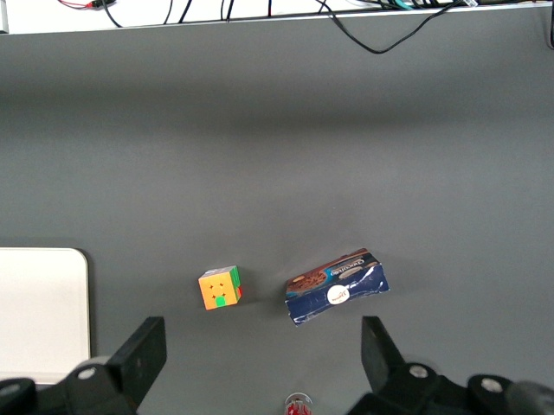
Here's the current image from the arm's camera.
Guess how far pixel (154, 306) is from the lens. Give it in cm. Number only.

64.8

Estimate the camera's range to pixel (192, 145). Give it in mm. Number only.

625

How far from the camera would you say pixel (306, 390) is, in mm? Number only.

645

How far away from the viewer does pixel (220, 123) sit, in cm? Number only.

62.2

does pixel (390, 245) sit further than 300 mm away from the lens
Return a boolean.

True

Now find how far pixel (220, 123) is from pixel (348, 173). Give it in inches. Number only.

9.8

